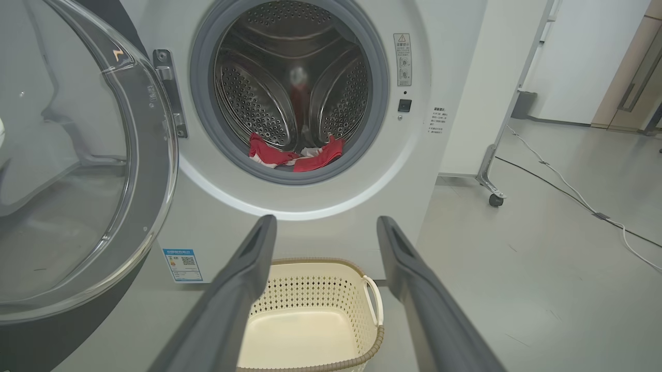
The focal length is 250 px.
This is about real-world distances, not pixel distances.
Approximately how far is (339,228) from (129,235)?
34.5cm

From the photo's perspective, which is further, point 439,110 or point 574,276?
point 574,276

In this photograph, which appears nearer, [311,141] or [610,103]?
[311,141]

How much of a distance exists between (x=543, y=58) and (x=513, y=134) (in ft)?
3.015

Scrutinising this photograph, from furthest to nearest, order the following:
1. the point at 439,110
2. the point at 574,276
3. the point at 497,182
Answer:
the point at 497,182 → the point at 574,276 → the point at 439,110

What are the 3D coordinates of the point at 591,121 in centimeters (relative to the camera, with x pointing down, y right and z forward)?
(-80.3, 272.1, 250.9)

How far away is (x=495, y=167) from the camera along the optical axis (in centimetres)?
142.5

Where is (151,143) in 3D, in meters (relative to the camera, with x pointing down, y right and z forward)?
(-0.065, -0.215, 0.296)

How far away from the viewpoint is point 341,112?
0.475 meters

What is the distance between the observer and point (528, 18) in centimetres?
85.6

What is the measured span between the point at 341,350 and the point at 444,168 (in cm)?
91.9

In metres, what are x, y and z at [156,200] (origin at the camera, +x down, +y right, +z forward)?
(0.003, -0.217, 0.308)

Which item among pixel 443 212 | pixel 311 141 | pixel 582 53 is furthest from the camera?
pixel 582 53

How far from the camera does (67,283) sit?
0.229 meters

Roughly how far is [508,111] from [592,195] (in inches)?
28.07

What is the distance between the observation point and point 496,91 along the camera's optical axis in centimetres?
98.3

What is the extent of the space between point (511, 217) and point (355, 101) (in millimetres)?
902

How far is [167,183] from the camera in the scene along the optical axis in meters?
0.315

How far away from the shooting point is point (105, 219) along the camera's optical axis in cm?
27.2

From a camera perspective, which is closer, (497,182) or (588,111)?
(497,182)

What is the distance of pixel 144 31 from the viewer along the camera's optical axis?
336mm

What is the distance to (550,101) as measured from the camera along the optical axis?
2399mm

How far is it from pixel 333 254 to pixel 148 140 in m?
0.401
